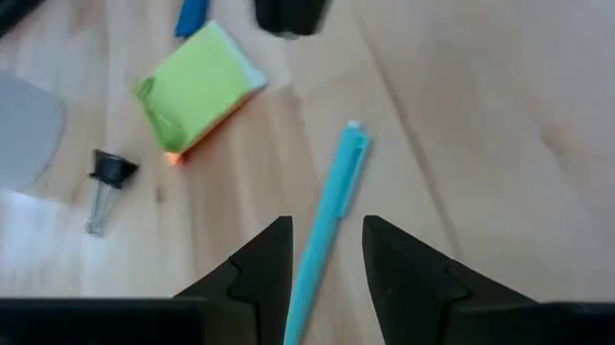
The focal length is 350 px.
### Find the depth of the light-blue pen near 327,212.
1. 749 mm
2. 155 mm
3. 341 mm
2

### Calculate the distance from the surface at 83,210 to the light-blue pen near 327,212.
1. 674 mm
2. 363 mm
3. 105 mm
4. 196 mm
4

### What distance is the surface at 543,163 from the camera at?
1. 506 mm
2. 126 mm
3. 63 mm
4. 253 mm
2

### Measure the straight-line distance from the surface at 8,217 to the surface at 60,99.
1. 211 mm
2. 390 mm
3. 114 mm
3

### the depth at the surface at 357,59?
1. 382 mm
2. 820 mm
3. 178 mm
3

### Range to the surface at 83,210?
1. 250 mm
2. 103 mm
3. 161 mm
1

